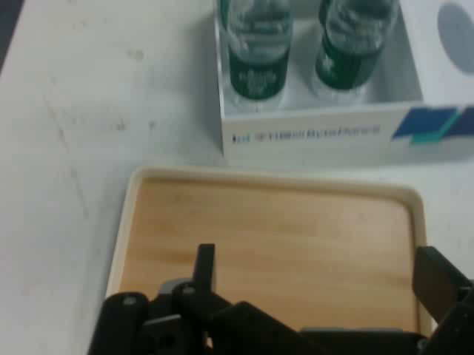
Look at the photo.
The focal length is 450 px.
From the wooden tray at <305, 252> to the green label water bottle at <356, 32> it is 21.4 centimetres.
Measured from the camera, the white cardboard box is 42.2 centimetres away.
